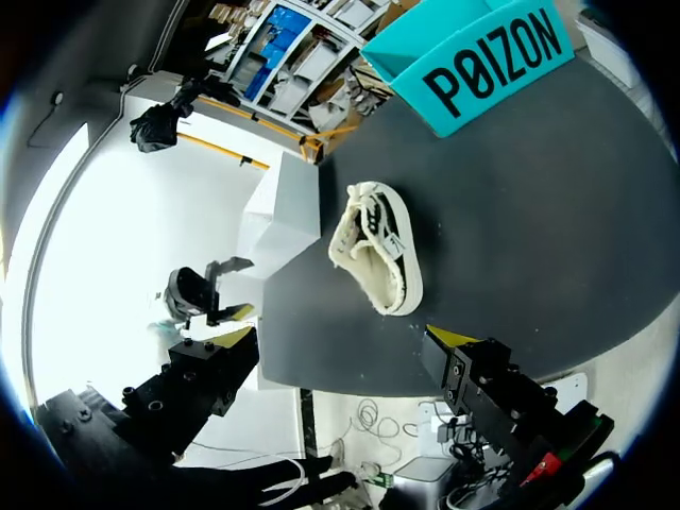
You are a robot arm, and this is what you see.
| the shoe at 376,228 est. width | 0.135 metres |
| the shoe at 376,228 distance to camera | 0.326 metres |
